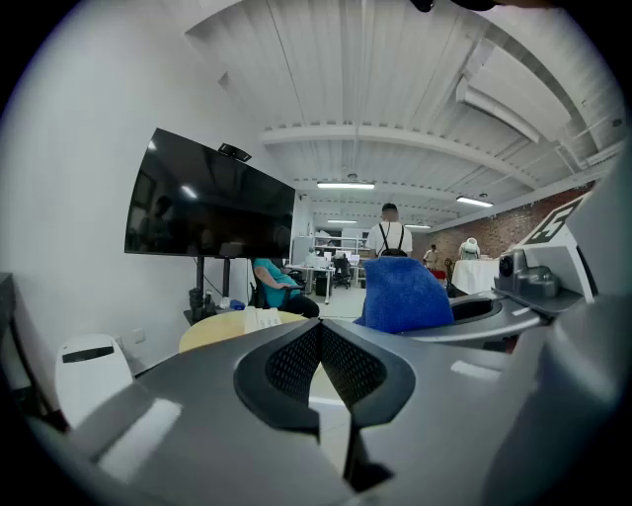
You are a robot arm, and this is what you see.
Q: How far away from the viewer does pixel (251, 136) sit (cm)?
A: ~171.5 centimetres.
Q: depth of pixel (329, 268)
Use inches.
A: ~126.0 inches.
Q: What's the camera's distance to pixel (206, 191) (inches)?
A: ~30.2 inches.
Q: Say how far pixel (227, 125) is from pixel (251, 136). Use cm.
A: ~48.9 centimetres.
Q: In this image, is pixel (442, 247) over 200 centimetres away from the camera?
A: Yes.
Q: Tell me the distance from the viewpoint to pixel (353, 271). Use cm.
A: ~503.3 centimetres.
